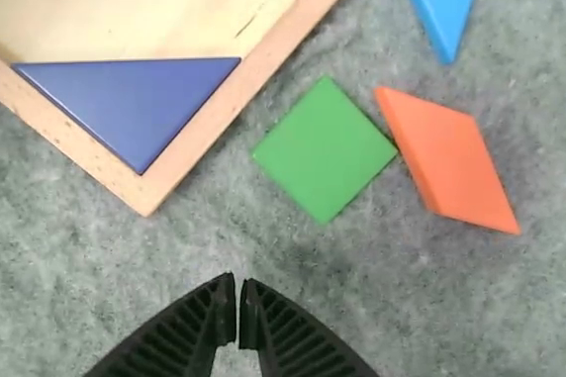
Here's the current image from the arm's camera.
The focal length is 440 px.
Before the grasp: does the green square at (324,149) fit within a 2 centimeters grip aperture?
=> No.
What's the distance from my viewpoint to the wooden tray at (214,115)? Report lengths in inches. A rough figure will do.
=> Approximately 6 inches.
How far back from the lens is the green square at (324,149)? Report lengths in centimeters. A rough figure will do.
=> It's 15 centimeters away.
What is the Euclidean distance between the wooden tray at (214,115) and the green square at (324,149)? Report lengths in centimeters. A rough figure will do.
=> I get 4 centimeters.
